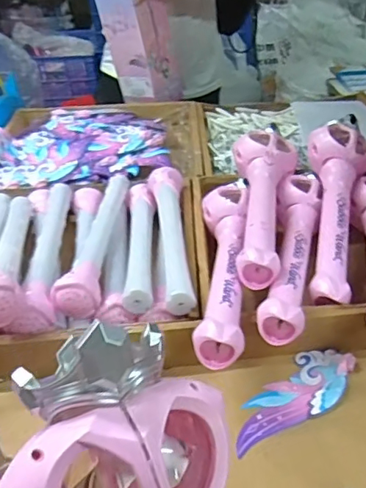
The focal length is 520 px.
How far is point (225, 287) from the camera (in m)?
0.623
